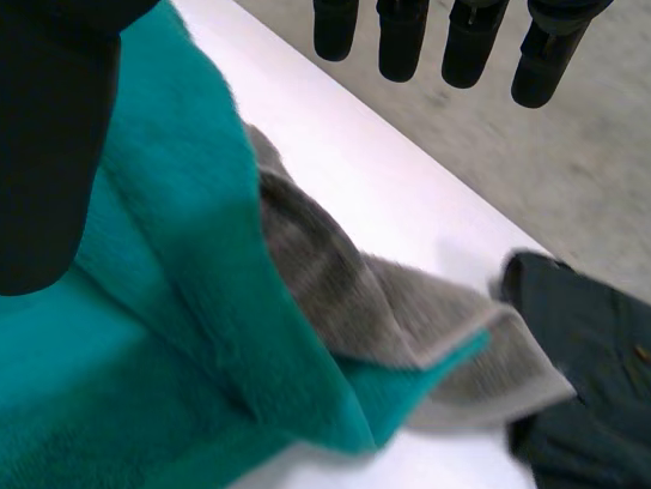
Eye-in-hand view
Question: Say the depth of the dark garment. Use cm. Don't use digits.
Answer: thirty-two centimetres

Question: Point to the teal towel.
Answer: [115, 384]

